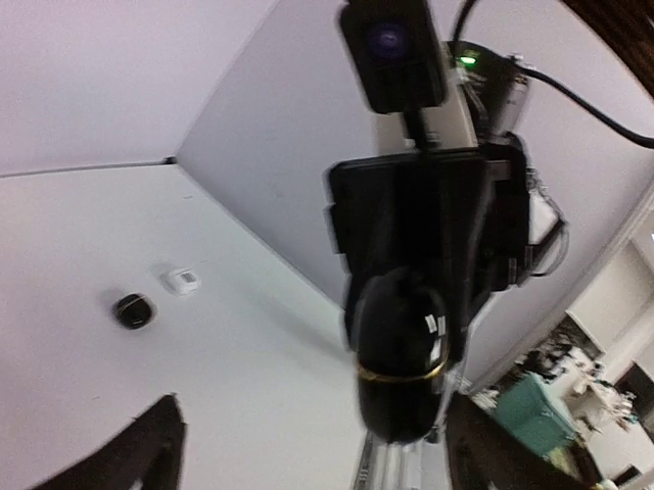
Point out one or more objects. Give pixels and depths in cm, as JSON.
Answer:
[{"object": "black charging case", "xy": [401, 348], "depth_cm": 7.7}]

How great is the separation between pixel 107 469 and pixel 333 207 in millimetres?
146

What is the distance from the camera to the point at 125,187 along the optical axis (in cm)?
62.1

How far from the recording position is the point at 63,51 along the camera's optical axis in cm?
37.3

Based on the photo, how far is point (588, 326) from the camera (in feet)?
13.899

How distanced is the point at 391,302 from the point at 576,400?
13.490 feet

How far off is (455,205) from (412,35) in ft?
0.222

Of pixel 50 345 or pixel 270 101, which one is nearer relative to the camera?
pixel 50 345

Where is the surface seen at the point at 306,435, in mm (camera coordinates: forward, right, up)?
(433, -16, -274)

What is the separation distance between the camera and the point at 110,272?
436 millimetres

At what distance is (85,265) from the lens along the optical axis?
40.8 cm

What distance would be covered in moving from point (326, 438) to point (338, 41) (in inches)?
31.72

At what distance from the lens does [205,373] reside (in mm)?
417

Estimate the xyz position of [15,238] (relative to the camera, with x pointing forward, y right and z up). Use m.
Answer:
(0.344, -0.403, 0.001)

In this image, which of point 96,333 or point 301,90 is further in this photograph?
point 301,90

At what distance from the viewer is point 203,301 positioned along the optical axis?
1.730 ft

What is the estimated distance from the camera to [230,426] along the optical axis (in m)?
0.372

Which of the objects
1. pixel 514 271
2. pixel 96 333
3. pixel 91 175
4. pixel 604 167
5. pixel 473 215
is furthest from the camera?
pixel 604 167
